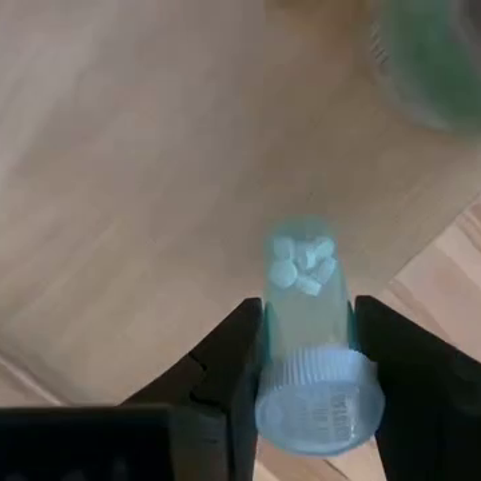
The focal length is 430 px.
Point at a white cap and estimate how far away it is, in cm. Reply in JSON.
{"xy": [321, 400], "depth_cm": 7.6}
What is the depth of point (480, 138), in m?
0.124
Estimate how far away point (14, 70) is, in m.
0.134
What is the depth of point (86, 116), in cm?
13.6
